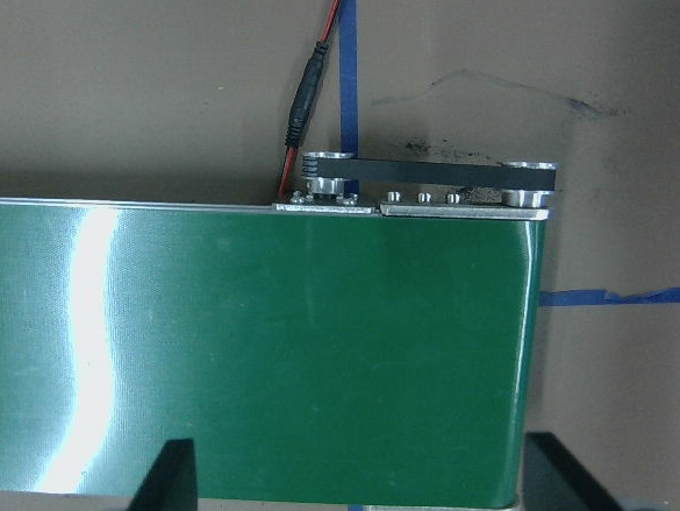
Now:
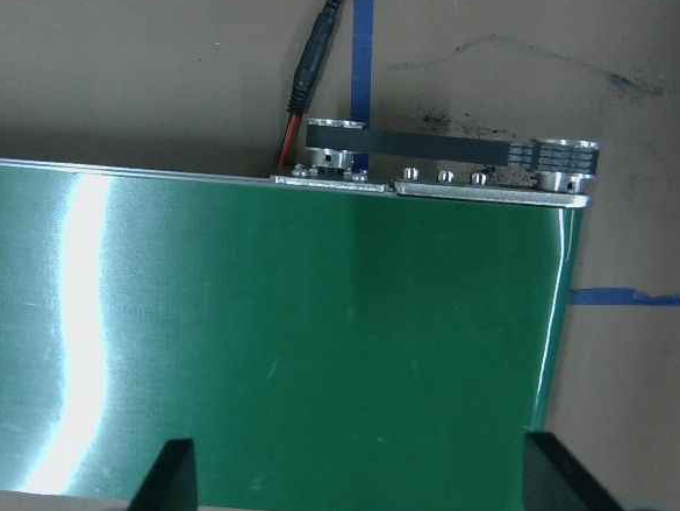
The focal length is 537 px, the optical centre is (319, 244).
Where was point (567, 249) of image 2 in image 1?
[534, 257]
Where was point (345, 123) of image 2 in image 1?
[336, 155]
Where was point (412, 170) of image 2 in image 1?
[394, 194]
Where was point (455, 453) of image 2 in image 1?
[446, 443]
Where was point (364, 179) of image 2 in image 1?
[353, 203]
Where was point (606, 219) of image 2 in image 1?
[575, 228]
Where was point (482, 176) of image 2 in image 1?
[456, 196]
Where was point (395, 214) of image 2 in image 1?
[382, 233]
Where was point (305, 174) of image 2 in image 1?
[302, 200]
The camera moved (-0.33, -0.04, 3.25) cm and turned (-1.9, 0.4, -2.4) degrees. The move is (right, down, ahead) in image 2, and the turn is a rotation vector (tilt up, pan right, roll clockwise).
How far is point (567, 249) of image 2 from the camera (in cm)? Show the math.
Match in image 1: (534, 257)
Lens distortion: small
With the camera's turn undone = (534, 257) rotated by (1.9, -0.4, 2.4) degrees = (529, 248)
Disparity in x = 529 - 567 = -38 px
Pixels from centre = 529 - 319 = 210 px
Depth = (focal length × move right - pixels from centre × move ahead) / disparity = (537 × (-0.33) - 210 × 3.25) / (-38) = (-177.21 - 682.5) / (-38) = -859.71 / (-38) = 22.6 cm
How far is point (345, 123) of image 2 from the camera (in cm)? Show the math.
Match in image 1: (336, 155)
Lens distortion: small
With the camera's turn undone = (336, 155) rotated by (1.9, -0.4, 2.4) degrees = (336, 137)
Disparity in y = 137 - 123 = 14 px
Pixels from centre = 137 - 244 = -107 px
Depth = (focal length × move down - pixels from centre × move ahead) / disparity = (537 × (-0.04) - (-107) × 3.25) / 14 = (-21.48 - (-347.75)) / 14 = 326.27 / 14 = 23.3 cm
